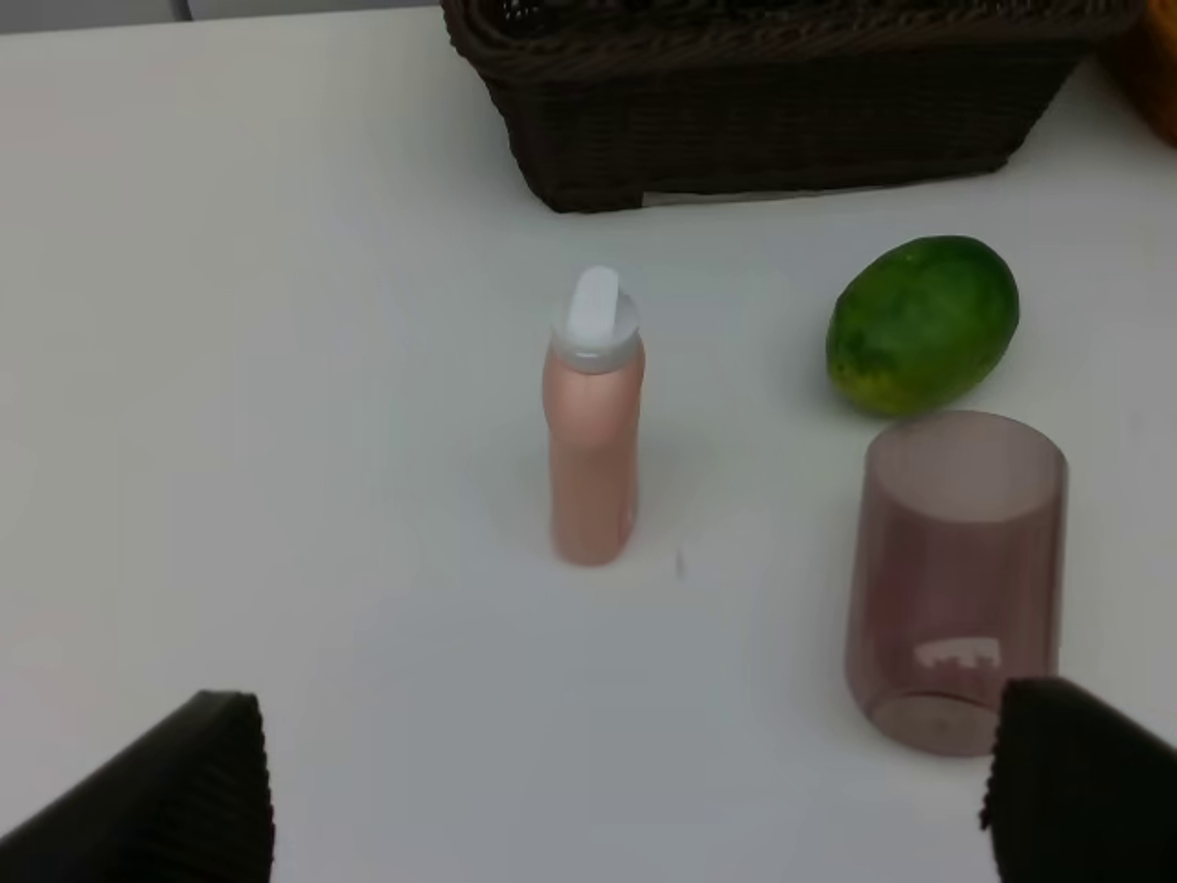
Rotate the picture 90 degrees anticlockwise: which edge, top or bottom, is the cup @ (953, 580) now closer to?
top
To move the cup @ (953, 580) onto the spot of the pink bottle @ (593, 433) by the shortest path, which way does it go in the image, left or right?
left
